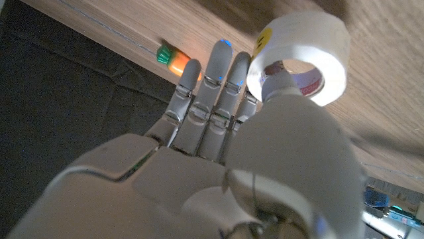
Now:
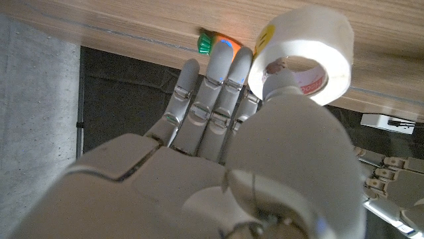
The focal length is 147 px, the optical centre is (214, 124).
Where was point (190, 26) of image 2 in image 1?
[153, 34]
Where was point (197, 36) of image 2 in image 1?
[159, 44]
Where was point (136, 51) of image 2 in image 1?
[89, 30]
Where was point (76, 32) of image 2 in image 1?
out of view
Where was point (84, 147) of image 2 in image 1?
out of view
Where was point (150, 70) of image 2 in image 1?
[102, 54]
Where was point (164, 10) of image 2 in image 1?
[127, 10]
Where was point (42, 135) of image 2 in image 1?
out of view
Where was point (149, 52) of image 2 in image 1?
[105, 37]
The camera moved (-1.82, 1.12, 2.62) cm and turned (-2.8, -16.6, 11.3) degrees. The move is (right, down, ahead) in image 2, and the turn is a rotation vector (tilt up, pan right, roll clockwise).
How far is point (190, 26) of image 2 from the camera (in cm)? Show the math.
In image 1: (153, 34)
Lens distortion: small, but non-square pixels can throw off triangulation
Depth ≈ 25.8 cm
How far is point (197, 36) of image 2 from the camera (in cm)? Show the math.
In image 1: (159, 44)
Lens distortion: small, but non-square pixels can throw off triangulation
Depth ≈ 28.7 cm
